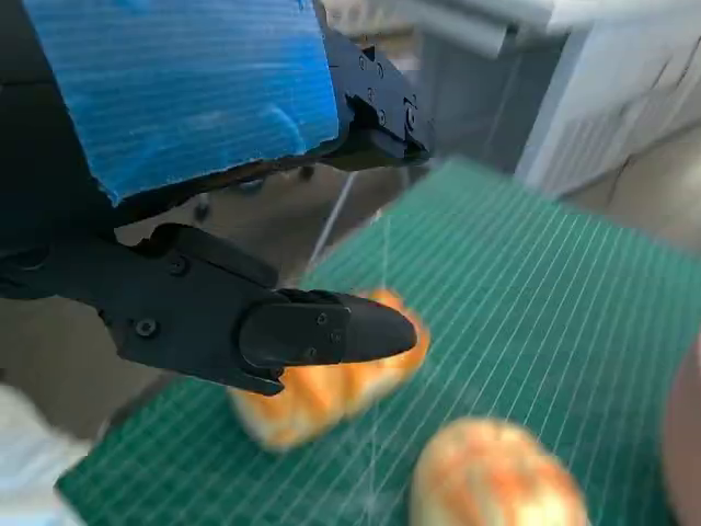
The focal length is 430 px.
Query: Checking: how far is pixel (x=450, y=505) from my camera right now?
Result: Around 17.7 cm.
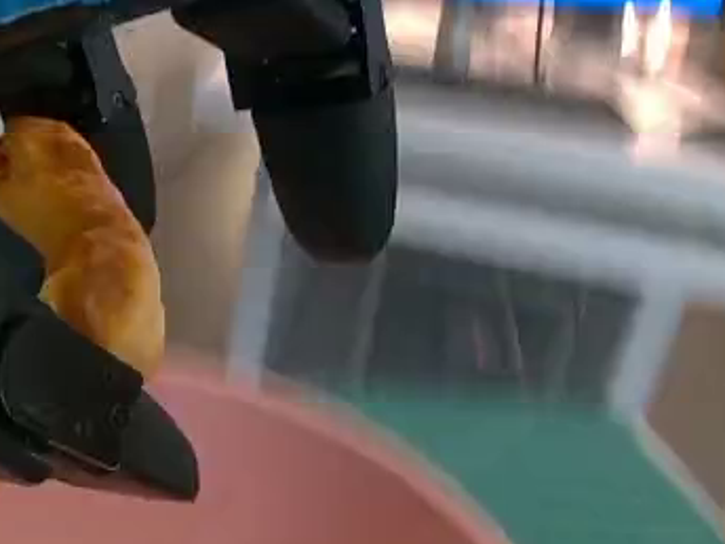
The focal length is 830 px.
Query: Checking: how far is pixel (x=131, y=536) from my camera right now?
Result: Around 24.5 cm.
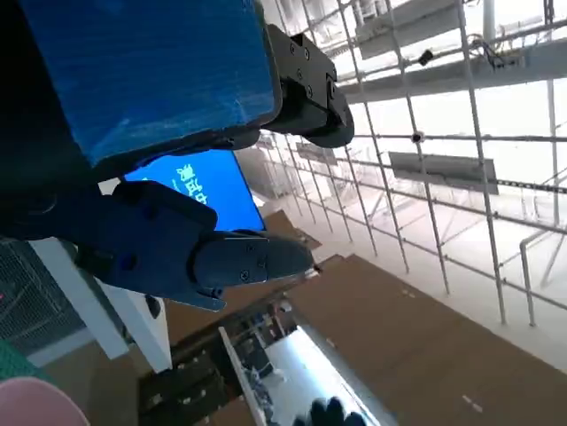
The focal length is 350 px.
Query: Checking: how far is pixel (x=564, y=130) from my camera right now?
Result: Around 220.8 cm.
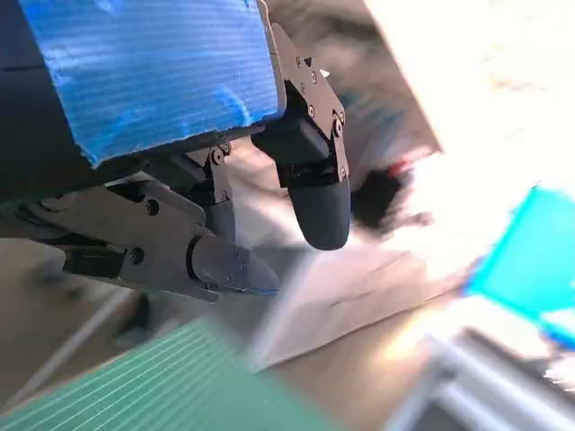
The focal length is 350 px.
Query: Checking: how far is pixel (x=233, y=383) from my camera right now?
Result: Around 38.3 cm.
